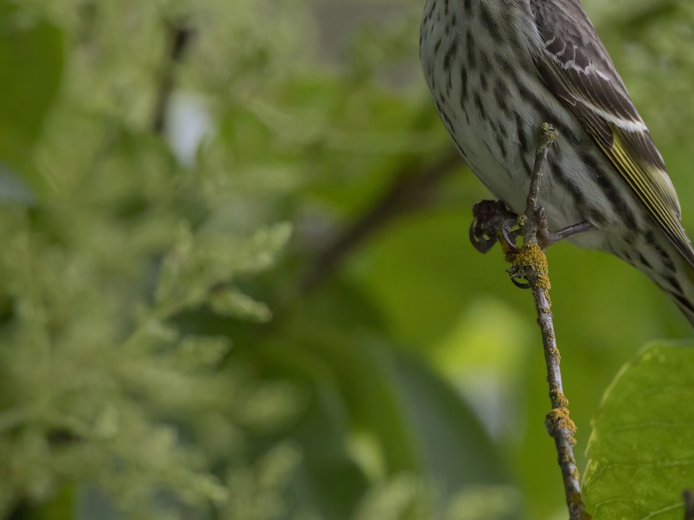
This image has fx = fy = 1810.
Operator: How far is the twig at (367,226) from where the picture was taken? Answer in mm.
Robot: Roughly 443 millimetres from the viewpoint.
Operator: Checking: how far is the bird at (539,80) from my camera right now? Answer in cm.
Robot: I'd say 40.7 centimetres.
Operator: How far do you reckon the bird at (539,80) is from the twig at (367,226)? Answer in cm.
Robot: Around 6.3 centimetres, point to point.
